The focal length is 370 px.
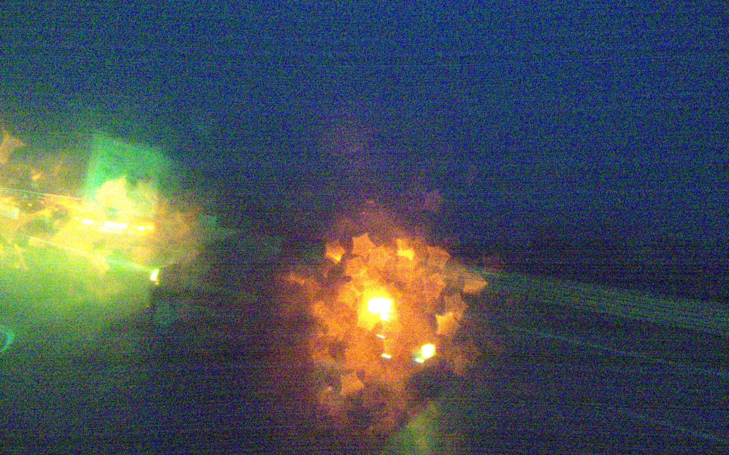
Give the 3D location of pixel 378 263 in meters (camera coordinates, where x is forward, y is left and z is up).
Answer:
(3.15, -0.10, -0.21)

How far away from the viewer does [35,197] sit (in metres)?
15.7

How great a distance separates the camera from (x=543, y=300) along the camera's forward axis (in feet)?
36.4

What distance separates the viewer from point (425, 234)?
3158 mm

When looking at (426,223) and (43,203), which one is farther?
(43,203)

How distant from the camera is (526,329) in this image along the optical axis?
27.1 ft

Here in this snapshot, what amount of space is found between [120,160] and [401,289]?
14.0 metres

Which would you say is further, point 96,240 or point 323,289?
point 96,240

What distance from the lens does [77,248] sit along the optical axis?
11383 millimetres

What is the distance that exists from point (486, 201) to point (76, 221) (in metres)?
14.7

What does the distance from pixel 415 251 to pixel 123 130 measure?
14.1 metres

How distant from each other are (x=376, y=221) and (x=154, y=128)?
1414cm

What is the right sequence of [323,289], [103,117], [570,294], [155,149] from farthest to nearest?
[155,149] → [103,117] → [570,294] → [323,289]

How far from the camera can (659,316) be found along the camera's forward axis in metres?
9.70

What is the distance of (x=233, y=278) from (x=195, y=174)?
1296cm

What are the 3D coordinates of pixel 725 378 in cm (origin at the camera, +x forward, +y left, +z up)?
(626, -601, -227)

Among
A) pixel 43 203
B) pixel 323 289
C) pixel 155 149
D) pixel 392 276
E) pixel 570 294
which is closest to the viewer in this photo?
pixel 392 276

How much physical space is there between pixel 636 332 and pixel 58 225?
776 inches

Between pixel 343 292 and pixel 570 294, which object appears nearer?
pixel 343 292

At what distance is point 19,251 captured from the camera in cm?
927

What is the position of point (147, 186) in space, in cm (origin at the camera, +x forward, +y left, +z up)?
(1428, 833, 187)

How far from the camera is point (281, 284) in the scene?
359 centimetres

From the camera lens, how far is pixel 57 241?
1259 cm
